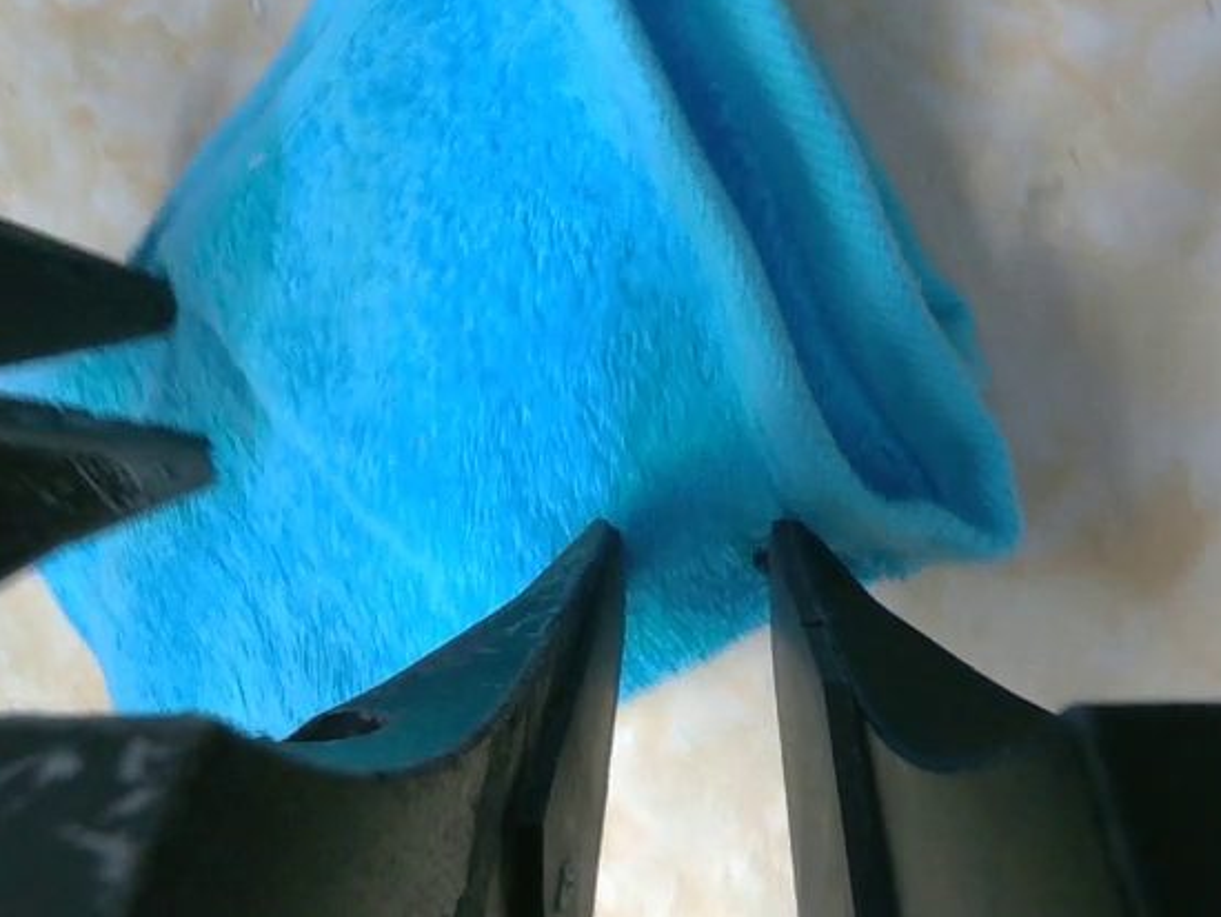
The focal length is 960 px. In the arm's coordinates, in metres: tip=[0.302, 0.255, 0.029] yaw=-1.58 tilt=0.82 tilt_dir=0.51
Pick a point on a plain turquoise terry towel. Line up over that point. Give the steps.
Plain turquoise terry towel: at (564, 303)
Going straight down, the gripper lands at: (710, 535)
Error right in the image ≈ -0.026 m
Error up in the image ≈ 0.036 m
Image right, in the arm's axes = (cos(yaw), sin(yaw)) = (cos(-1.58), sin(-1.58)) = (-0.009, -1.000)
Image up, in the arm's axes = (-sin(yaw), cos(yaw)) = (1.000, -0.009)
Move = error right × image right + error up × image up = -0.026 × (-0.009, -1.000) + 0.036 × (1.000, -0.009) = (0.036, 0.026) m
Target = tip + move = (0.302, 0.255) + (0.036, 0.026) = (0.338, 0.281) m
Length of the move = √(0.036² + 0.026²) = 0.044 m
Lined up before moving (within 0.02 m)? 0.044 ≥ 0.02, so no
